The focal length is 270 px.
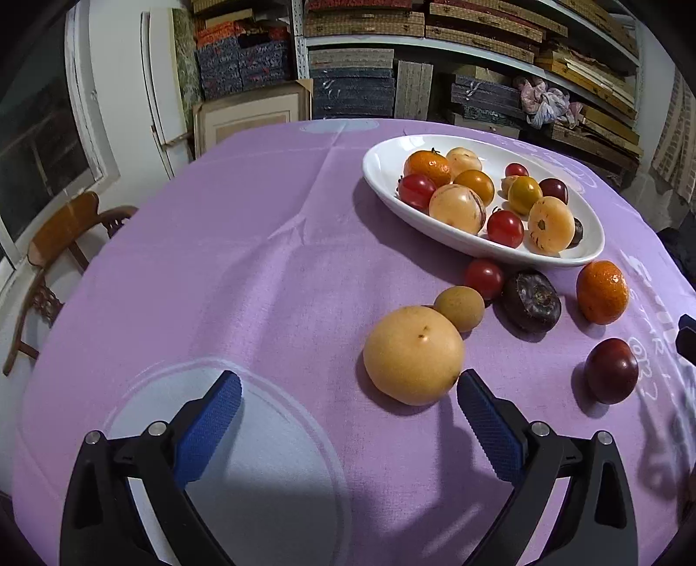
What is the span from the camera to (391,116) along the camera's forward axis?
1071mm

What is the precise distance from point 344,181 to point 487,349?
23.0cm

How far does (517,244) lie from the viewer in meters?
0.167

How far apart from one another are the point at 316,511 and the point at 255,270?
161 millimetres

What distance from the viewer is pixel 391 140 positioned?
0.903 ft

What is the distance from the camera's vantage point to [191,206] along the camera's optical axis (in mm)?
273

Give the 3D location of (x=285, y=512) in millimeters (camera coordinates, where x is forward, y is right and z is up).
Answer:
(88, -29, -97)

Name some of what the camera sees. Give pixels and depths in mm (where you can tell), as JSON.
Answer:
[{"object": "dish", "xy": [378, 170]}, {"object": "worktop", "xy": [244, 262], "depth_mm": 196}]

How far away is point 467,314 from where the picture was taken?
0.133 m

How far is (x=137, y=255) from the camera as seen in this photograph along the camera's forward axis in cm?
21.7

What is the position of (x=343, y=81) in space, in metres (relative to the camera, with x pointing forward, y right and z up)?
(0.954, -0.026, 1.003)

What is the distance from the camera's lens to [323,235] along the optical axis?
0.214 meters

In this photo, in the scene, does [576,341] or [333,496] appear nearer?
[333,496]

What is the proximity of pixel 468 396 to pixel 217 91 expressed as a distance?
167.3cm

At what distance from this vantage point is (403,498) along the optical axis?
0.092 metres

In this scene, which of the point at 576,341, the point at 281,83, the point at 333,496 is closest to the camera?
the point at 333,496

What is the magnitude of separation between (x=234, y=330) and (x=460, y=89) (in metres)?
1.350

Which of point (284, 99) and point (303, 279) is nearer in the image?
point (303, 279)
